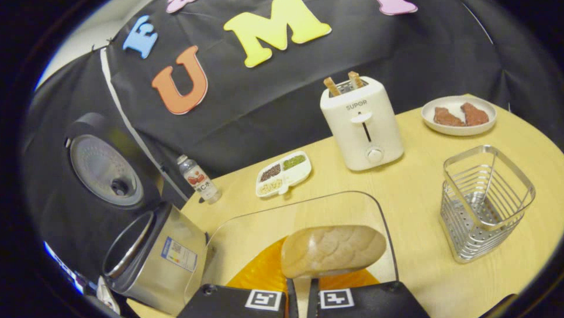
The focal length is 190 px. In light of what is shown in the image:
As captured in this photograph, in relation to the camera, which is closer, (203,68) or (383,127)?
(383,127)

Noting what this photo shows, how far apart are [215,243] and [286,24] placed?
2.601ft

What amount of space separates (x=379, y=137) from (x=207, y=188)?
504 millimetres

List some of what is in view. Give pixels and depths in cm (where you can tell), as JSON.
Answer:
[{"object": "divided snack tray", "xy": [284, 174], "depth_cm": 49.3}, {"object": "small bottle", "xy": [199, 178], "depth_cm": 53.7}, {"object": "clear container", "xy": [296, 208]}, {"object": "white toaster", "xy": [363, 123], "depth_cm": 28.5}, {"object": "wooden spoon", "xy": [331, 250]}, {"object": "cooker", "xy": [155, 255], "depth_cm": 18.0}]

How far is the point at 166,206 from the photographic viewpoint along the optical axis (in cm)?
27.5

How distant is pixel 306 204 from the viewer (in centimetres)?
35.8

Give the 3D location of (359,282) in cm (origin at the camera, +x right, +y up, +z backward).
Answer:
(3.9, -7.2, -7.1)

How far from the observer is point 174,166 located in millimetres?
849

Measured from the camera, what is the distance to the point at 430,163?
0.879ft

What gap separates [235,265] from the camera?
282 mm

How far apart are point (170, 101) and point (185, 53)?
25.4cm

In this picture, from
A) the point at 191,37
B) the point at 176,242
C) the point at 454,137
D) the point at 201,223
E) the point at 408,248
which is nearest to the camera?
the point at 408,248

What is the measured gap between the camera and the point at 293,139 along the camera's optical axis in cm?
76.1

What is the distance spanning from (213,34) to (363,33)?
22.69 inches

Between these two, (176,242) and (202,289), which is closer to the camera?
(202,289)

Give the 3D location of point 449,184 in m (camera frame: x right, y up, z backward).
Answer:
(0.159, -0.026, -0.124)

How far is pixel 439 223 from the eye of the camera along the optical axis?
0.166 m

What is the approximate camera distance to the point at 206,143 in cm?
79.0
